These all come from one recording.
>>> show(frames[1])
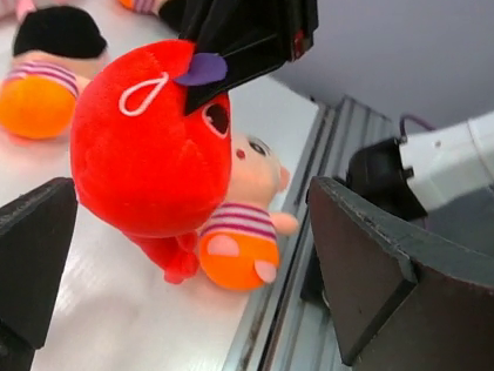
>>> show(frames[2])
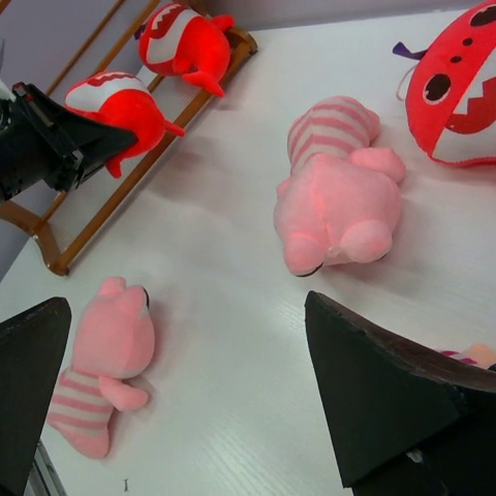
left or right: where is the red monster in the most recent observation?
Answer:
Right.
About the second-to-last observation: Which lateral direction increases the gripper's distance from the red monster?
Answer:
Right.
